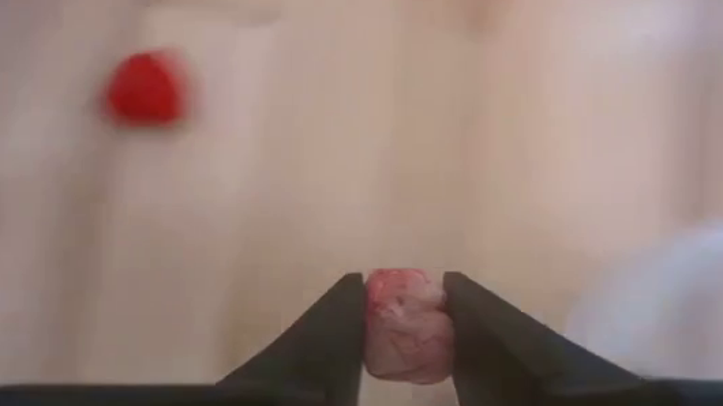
- Estimate the camera's range to point (34, 292). (Unit: cm)
= 13.8
- Could you estimate how far point (183, 29) is from the camera? (Unit: cm)
= 15.7
- what is distance between point (183, 29) and point (34, 292)
(Unit: cm)
= 10.0
- Which is farther away in this picture, point (235, 221) or point (688, 86)?
= point (688, 86)
- Could you figure out which of point (558, 220) and point (270, 311) is farther away?
= point (558, 220)
- Check whether the distance from the camera to point (486, 169) is below 26 centimetres.
= Yep.
- how far away is point (486, 169) from point (235, 221)
(Unit: cm)
= 10.5
